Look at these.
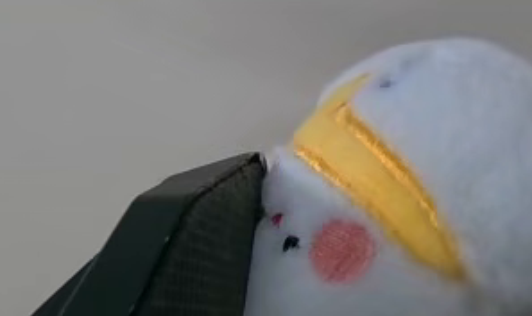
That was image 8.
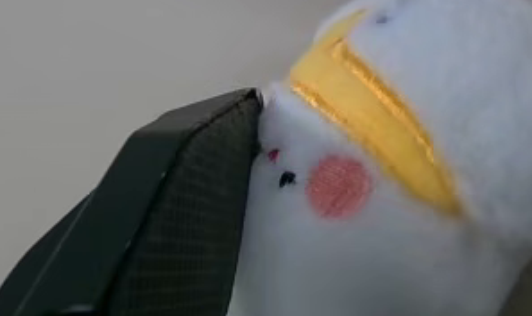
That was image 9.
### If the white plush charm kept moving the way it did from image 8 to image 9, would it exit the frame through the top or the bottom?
the top

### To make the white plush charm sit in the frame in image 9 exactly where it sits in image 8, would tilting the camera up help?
yes

